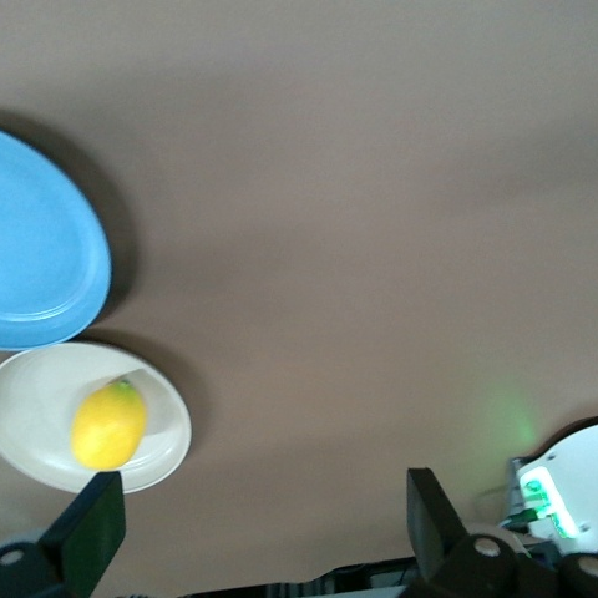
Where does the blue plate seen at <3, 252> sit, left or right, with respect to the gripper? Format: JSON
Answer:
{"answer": "left"}
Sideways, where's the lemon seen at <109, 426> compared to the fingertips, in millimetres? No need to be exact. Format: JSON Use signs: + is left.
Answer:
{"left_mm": 157}
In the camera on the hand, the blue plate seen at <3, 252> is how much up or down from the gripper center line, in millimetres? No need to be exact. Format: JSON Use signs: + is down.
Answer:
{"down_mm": -73}
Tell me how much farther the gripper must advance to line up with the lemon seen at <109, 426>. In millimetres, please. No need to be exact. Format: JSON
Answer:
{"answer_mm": 261}
